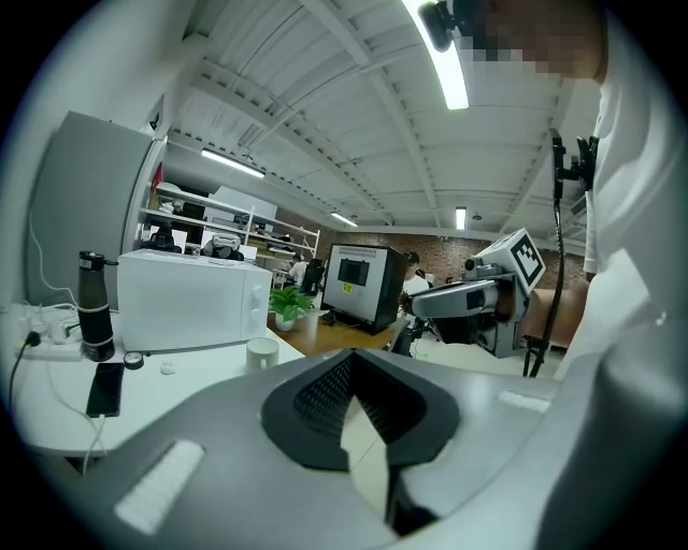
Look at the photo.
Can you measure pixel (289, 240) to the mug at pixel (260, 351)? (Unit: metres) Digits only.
3.83
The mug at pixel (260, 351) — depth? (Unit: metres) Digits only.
0.33
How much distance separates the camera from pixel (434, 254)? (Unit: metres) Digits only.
4.36
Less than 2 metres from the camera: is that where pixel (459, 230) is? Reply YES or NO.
NO
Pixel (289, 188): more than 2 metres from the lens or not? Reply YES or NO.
YES
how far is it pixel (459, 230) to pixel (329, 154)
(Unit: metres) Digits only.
3.90
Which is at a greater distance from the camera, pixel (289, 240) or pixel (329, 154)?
pixel (289, 240)
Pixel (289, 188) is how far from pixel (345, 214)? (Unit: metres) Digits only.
1.86
